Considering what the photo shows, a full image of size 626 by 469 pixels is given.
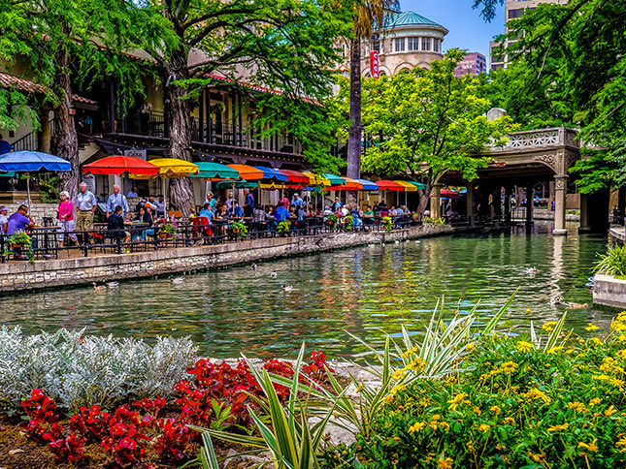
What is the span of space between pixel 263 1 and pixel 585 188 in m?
20.3

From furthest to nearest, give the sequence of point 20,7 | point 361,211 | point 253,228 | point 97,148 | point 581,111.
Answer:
point 361,211 → point 97,148 → point 253,228 → point 20,7 → point 581,111

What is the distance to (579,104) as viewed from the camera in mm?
12354

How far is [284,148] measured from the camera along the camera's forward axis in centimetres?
3975

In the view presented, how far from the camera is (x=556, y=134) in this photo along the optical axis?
3552 cm

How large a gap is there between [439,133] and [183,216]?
18.1 m

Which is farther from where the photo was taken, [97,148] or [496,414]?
[97,148]

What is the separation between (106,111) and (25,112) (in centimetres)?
1210

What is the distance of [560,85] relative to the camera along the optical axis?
21.6m

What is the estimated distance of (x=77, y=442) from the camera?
334cm

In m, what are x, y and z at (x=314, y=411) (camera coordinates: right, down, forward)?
(0.01, 1.08, 3.75)

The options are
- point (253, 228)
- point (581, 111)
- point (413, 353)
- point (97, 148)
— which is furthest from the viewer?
point (97, 148)

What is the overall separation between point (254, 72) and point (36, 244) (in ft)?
76.2

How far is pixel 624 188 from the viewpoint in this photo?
40395 millimetres

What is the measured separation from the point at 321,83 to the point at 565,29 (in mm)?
14057

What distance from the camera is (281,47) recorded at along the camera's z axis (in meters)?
22.6

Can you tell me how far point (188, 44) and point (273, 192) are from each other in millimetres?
17533

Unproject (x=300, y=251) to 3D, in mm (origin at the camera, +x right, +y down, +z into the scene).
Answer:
(-466, 619, 22448)

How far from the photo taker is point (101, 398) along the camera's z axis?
4118 mm

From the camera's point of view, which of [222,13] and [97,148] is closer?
[222,13]

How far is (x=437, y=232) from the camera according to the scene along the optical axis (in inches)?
1365

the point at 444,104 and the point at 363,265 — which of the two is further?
the point at 444,104

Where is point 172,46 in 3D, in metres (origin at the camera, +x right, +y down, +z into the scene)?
(-4.70, -6.30, 20.48)
